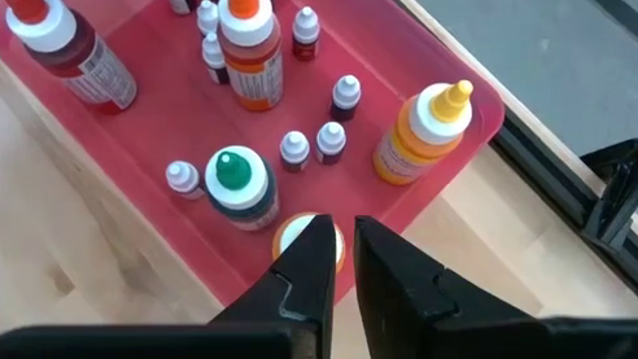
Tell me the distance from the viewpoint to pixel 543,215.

It's 0.294 metres away.

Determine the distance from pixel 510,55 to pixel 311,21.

1.219 metres

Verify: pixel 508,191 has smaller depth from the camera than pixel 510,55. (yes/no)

yes

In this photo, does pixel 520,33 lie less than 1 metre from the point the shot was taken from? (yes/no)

no

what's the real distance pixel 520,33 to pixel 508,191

It comes to 1.231 metres.

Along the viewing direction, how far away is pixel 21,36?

Close to 0.197 metres.

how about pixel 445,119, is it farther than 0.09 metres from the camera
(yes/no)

yes

